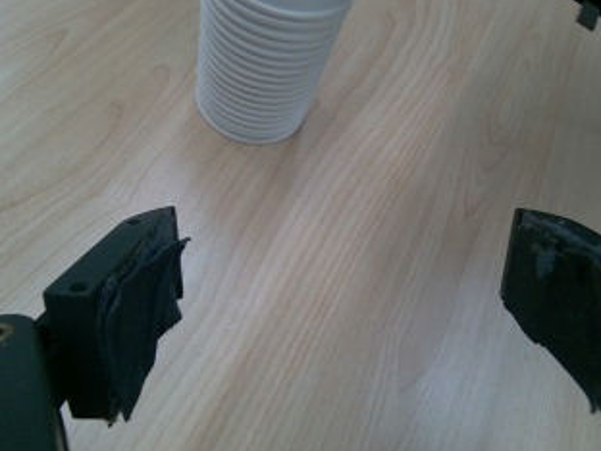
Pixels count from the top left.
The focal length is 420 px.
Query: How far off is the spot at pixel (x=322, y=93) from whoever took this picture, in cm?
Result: 29.8
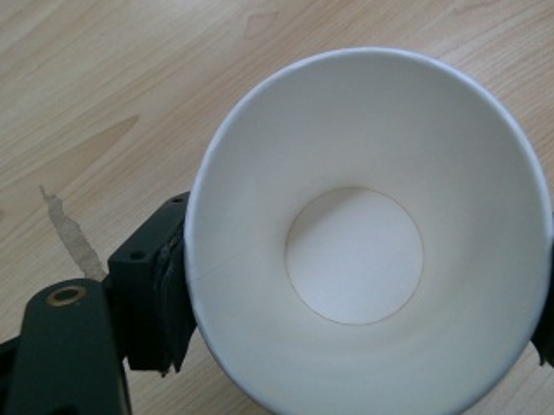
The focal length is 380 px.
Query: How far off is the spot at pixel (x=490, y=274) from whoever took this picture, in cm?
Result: 8.3
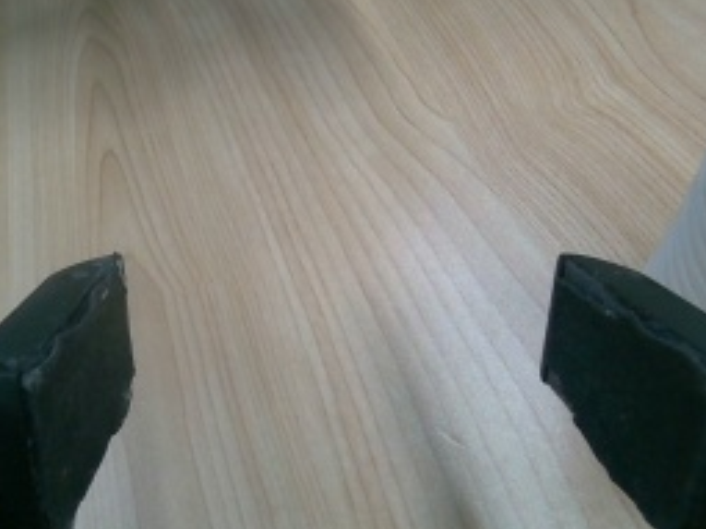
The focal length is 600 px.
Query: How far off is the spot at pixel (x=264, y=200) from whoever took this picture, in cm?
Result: 22.0
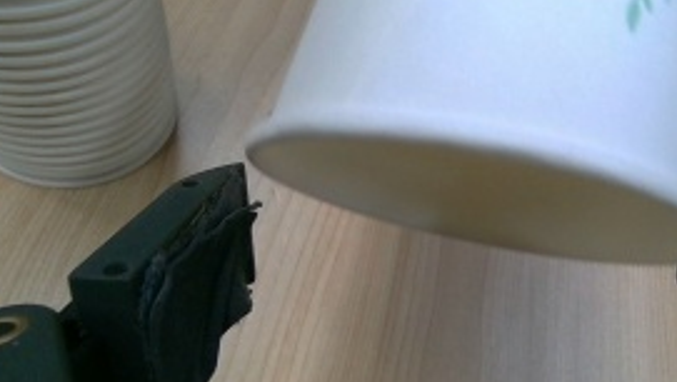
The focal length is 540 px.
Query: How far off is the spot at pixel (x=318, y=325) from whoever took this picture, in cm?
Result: 19.7
